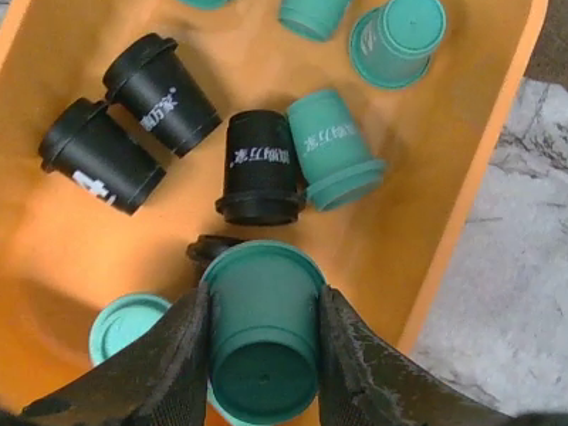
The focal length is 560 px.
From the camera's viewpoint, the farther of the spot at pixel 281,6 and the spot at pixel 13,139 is the spot at pixel 281,6.
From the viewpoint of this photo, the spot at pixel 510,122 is 0.262 m away.
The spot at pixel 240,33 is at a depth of 0.247 m.
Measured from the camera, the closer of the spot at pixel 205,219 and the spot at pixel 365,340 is the spot at pixel 365,340.
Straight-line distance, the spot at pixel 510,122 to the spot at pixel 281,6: 0.118 m.
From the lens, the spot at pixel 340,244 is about 0.247 m away.
